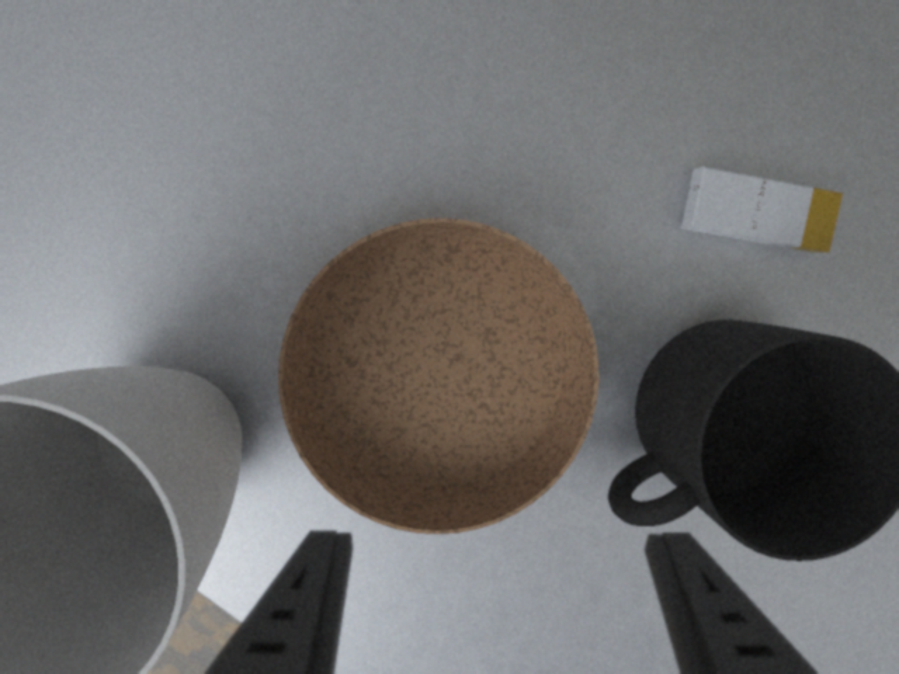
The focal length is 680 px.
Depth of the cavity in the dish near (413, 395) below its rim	3.2cm
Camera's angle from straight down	8°
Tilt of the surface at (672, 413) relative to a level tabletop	89°
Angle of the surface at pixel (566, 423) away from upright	11°
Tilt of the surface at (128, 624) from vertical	5°
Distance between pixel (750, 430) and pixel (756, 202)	10.4cm
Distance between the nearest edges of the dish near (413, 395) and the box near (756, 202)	6.5cm
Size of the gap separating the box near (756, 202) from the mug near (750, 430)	3.5cm
